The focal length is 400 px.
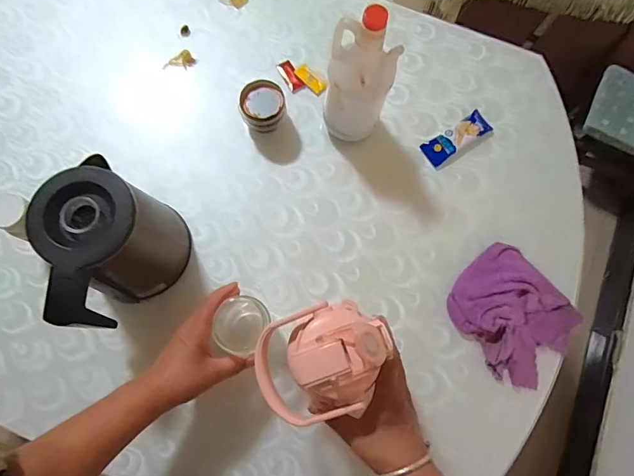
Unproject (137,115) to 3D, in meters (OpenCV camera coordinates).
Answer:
(-0.293, -0.200, 0.643)

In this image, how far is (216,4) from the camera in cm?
69.1

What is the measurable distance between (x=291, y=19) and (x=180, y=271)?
469 mm

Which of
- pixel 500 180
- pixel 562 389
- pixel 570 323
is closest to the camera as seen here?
pixel 570 323

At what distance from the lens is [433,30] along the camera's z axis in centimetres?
69.8

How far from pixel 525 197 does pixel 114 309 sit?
62.6cm

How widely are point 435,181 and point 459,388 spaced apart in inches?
11.97

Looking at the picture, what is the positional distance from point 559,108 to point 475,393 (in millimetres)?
482

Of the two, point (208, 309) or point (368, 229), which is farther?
point (368, 229)

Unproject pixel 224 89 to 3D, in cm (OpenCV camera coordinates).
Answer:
(-15.1, -24.3, 64.5)

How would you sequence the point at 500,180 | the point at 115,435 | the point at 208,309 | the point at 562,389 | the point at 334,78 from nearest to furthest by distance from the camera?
the point at 115,435
the point at 208,309
the point at 334,78
the point at 500,180
the point at 562,389

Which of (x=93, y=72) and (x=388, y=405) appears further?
(x=93, y=72)

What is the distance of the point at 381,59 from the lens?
481 mm

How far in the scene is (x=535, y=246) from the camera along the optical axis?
0.605 metres

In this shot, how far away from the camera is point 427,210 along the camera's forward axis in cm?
62.0

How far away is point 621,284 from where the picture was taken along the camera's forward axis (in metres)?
1.308

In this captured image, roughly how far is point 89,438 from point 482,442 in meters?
0.475

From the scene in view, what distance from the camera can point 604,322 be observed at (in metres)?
1.304

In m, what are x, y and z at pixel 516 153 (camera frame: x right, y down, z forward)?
(0.321, -0.138, 0.654)

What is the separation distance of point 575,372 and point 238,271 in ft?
4.090

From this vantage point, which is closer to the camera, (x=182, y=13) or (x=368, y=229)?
(x=368, y=229)

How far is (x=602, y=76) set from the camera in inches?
50.04

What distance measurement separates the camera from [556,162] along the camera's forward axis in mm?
647
